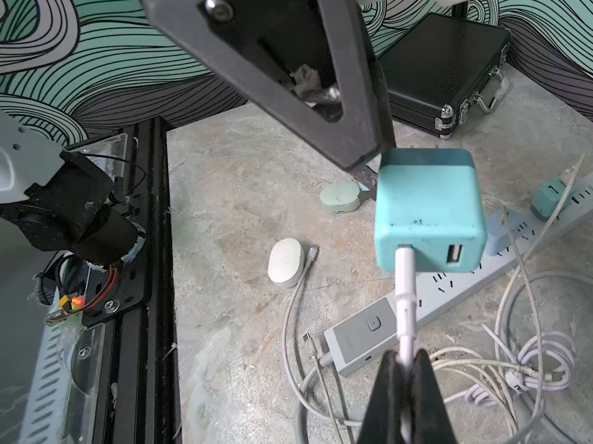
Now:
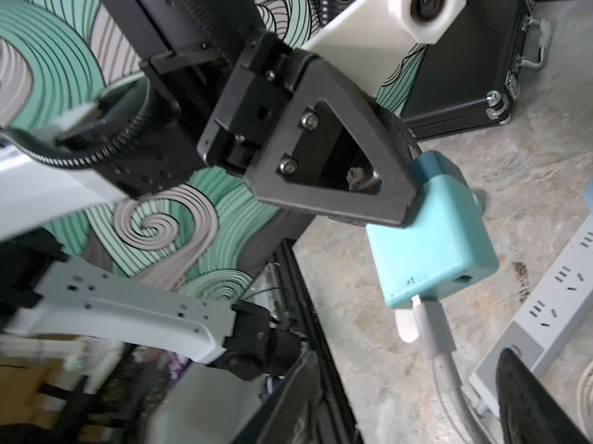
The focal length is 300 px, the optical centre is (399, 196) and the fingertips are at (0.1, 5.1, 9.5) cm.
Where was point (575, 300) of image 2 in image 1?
[439, 300]
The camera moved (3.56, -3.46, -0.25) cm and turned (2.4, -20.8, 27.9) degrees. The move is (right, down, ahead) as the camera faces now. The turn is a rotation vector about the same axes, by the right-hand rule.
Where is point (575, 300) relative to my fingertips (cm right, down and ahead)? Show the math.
In image 1: (439, 300)
Lens distortion: small, but non-square pixels can throw off triangulation
Depth ~ 29.0 cm
Right of the camera ~ 17.0 cm
Down from the camera ~ 9.4 cm
From the fingertips = (right, down, depth) - fingertips = (17.0, 9.4, 29.0) - (0.1, 5.1, 9.5) = (16.9, 4.3, 19.5) cm
Is that point where the fingertips would close? no
